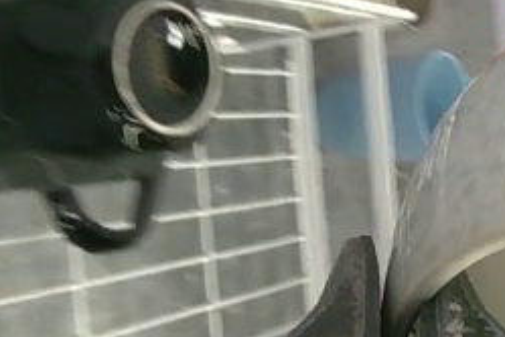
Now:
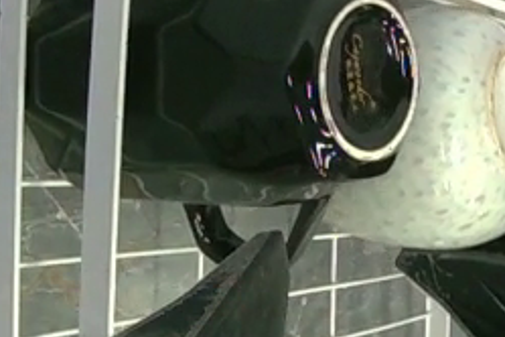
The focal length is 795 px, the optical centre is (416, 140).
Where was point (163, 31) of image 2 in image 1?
out of view
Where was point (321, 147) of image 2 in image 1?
[128, 127]
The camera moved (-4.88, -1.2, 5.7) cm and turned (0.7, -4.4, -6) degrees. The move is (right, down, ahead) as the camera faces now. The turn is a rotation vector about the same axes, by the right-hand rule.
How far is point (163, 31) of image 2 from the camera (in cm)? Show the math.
Same point in image 1: out of view, so can't triangulate
Depth ~ 22.0 cm
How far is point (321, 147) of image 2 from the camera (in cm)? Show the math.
Same point in image 1: (128, 127)
Lens distortion: small
Corrected for the turn = (128, 127) rotated by (-0.7, 4.4, 6) degrees = (198, 111)
Disparity in x = 198 - 321 = -123 px
Pixels from centre = 198 - 416 = -218 px
Depth = (focal length * move right - pixels from centre * move ahead) / disparity = (795 * (-4.88) - (-218) * 5.7) / (-123) = (-3879.6 - (-1242.6)) / (-123) = -2637 / (-123) = 21.4 cm
